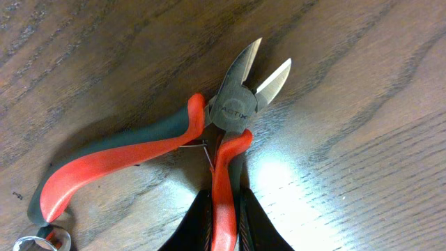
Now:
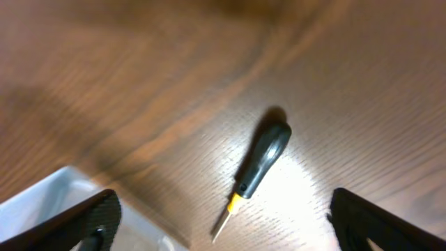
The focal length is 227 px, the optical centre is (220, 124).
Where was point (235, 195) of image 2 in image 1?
out of view
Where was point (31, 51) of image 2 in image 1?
out of view
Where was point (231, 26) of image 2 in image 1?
out of view
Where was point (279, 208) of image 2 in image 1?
out of view
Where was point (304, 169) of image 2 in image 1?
out of view
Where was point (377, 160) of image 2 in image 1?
out of view
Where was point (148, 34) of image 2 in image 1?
out of view
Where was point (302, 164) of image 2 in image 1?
out of view
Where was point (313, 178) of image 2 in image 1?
out of view
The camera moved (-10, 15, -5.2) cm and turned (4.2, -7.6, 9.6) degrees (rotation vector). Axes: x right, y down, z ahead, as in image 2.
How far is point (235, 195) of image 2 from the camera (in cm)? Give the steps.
Same point in image 1: out of view, so can't triangulate
Estimated depth ≈ 20.2 cm
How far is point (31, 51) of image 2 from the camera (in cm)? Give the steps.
Same point in image 1: out of view, so can't triangulate
Estimated depth ≈ 18.0 cm
